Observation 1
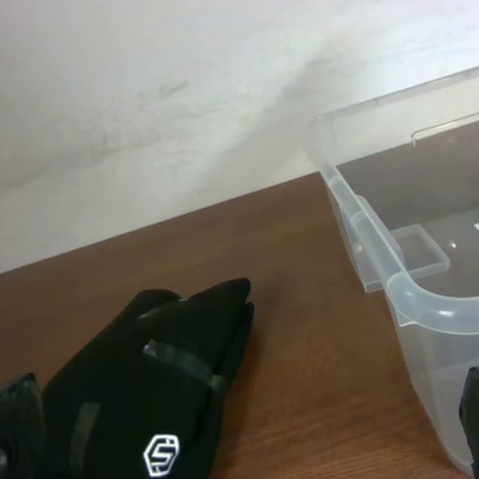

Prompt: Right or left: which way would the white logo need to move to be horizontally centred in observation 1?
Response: right

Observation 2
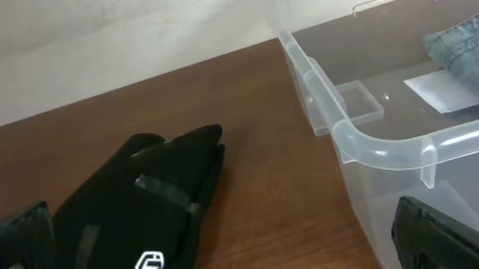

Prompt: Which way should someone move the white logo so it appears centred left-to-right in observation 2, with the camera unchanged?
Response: right

